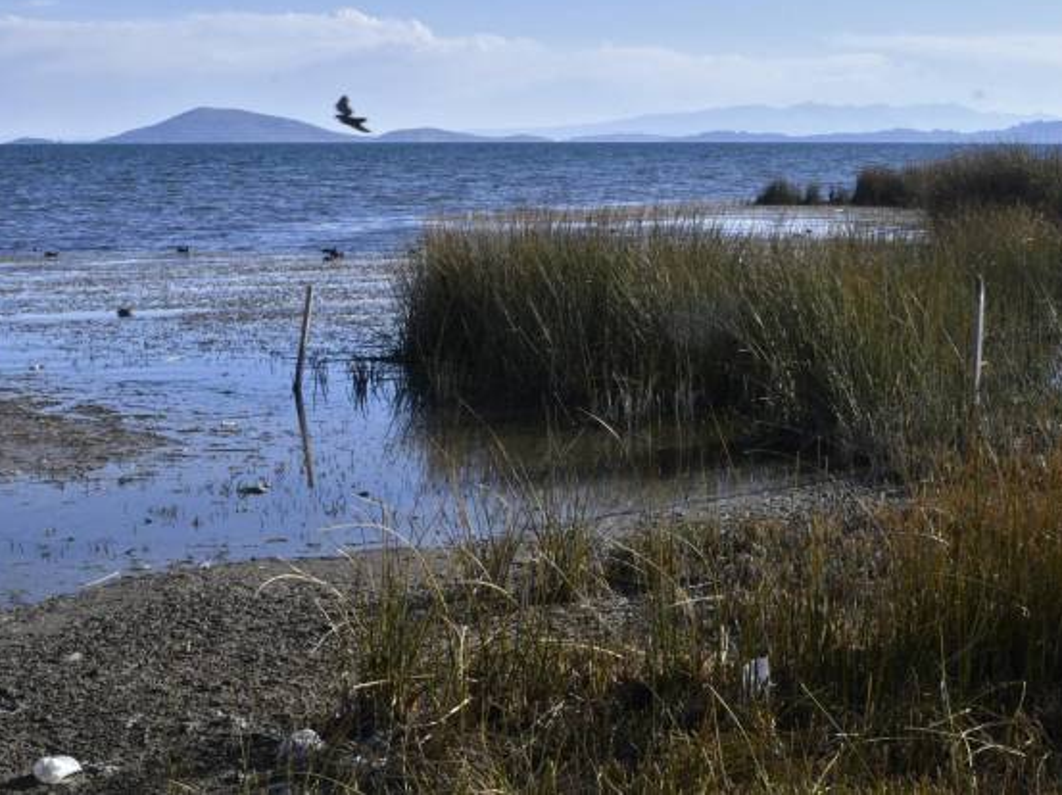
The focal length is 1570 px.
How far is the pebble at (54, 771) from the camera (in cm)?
525.4
